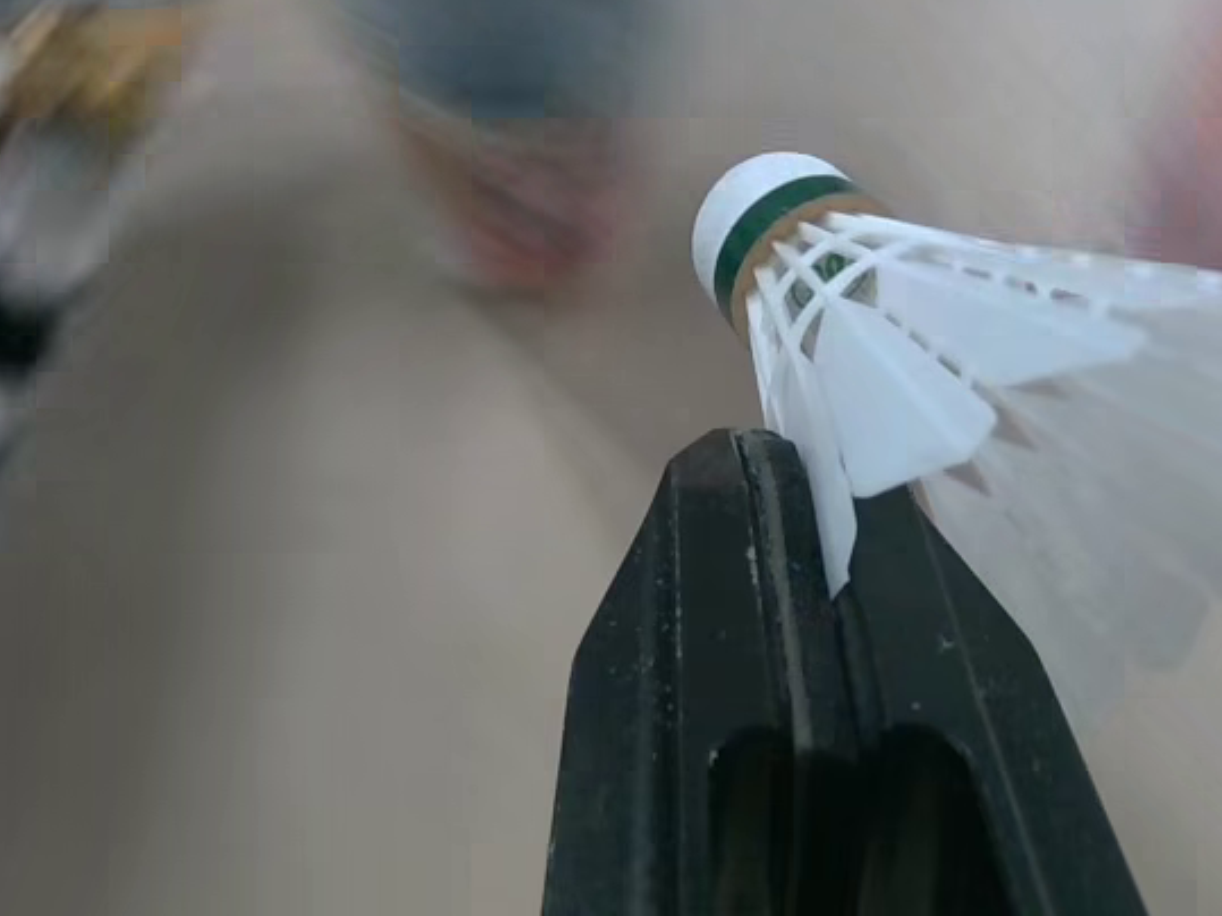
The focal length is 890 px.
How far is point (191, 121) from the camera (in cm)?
31.8
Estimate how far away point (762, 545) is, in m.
0.068
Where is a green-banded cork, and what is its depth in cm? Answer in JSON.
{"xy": [771, 191], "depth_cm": 12.0}
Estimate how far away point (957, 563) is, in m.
0.068
